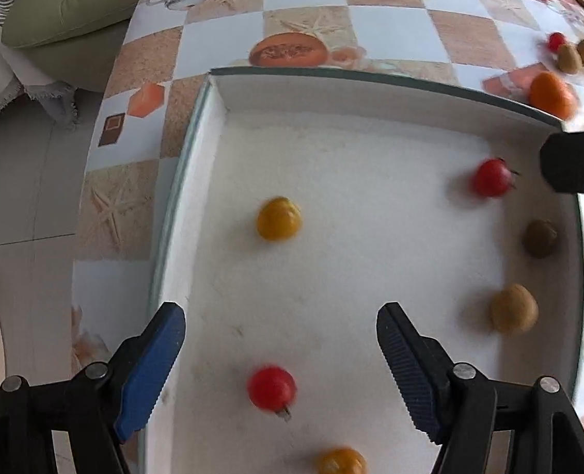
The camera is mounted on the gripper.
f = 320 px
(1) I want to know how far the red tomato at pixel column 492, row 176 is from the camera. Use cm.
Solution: I'd estimate 14.3 cm.
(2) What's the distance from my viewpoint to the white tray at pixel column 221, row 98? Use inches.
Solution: Roughly 6.6 in.
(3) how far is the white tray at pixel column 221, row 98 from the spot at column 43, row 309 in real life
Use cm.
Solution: It's about 101.5 cm.
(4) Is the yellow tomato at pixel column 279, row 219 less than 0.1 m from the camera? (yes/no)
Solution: no
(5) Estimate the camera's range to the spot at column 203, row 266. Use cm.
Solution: It's roughly 16.2 cm from the lens.
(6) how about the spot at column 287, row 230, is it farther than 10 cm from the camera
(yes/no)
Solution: yes
